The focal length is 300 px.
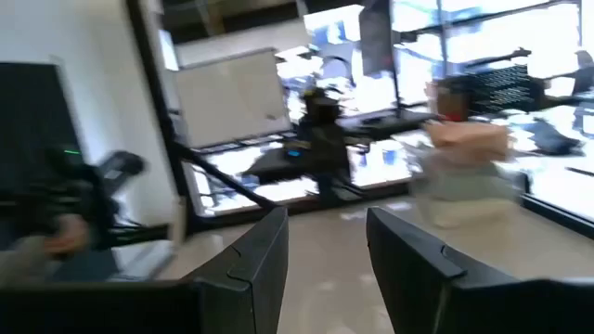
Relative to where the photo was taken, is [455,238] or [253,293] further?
[455,238]

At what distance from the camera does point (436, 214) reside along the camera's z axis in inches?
21.83

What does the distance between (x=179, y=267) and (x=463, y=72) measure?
2.584 meters

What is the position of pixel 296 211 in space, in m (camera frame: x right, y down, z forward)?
(-0.014, 0.108, 0.760)

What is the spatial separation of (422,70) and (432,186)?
9.610 ft

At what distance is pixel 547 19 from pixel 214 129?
11.159 ft

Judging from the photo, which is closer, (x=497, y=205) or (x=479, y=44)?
(x=497, y=205)

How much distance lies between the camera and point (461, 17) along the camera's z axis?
292.0 cm

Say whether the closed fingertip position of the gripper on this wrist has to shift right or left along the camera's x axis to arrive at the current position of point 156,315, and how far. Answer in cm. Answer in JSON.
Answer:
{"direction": "left", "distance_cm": 2.8}

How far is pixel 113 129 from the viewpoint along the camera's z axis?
2.397 metres

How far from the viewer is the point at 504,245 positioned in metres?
0.452

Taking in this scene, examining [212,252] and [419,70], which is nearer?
[212,252]

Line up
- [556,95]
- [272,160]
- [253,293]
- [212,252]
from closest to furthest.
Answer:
[253,293] < [212,252] < [272,160] < [556,95]

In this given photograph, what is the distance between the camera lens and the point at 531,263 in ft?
1.319

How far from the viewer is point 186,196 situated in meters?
0.734

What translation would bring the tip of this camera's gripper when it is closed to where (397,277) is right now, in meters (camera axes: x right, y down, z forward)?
(0.015, 0.011, -0.030)

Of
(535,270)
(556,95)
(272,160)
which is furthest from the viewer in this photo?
(556,95)

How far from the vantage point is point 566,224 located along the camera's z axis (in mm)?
468

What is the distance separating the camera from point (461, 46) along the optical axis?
2.976 meters

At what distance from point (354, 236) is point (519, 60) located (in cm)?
257.0

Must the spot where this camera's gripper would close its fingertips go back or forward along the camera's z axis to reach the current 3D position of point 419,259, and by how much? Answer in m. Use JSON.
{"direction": "back", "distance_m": 0.042}

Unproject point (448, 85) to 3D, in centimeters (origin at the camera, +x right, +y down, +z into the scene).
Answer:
(117.7, -66.2, 239.7)

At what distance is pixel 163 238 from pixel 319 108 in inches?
20.97

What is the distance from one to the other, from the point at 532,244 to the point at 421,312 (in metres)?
0.495

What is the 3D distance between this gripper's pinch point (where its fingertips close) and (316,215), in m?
0.626

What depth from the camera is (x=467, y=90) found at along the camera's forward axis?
2.313 meters

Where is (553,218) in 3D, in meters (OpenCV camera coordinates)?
(0.419, 0.084, 0.494)
